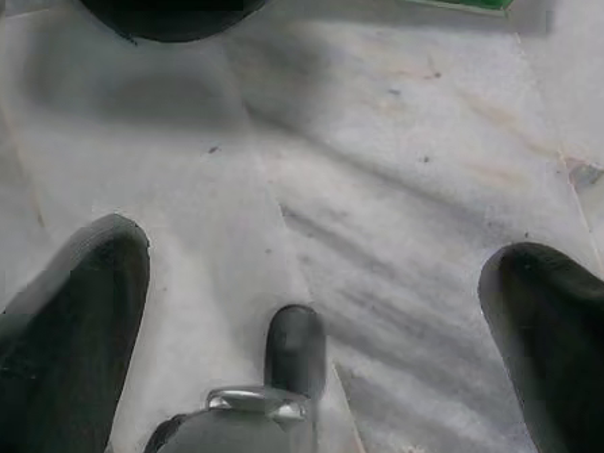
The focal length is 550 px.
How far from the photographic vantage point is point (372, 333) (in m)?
0.629

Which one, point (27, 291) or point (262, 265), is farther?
point (262, 265)

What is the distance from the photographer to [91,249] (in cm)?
8.3

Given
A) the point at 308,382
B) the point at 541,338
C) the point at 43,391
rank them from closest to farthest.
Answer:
the point at 43,391 → the point at 541,338 → the point at 308,382

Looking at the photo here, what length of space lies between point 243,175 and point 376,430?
332 mm

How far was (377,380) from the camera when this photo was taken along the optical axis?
62.7 centimetres

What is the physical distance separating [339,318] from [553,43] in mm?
391

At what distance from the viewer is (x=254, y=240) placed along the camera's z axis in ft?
2.097

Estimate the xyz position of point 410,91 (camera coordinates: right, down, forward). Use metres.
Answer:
(0.123, -0.154, 0.636)

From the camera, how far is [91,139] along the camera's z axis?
0.656m

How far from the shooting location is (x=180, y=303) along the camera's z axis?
0.641 metres

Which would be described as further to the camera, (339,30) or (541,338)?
(339,30)

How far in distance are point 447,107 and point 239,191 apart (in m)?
0.257

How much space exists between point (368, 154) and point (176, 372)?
0.339 m

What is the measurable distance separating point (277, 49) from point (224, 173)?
15.7cm

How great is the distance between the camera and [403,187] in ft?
2.079

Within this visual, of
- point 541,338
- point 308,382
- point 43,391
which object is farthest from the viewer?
point 308,382

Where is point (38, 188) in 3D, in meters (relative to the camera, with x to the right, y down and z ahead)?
(-0.321, -0.046, 0.659)

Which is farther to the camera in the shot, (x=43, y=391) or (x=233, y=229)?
(x=233, y=229)

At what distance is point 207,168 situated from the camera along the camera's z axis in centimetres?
64.5

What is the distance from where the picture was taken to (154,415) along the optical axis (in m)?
0.639

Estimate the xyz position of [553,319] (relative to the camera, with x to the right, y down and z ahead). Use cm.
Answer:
(3.6, 1.3, 7.9)
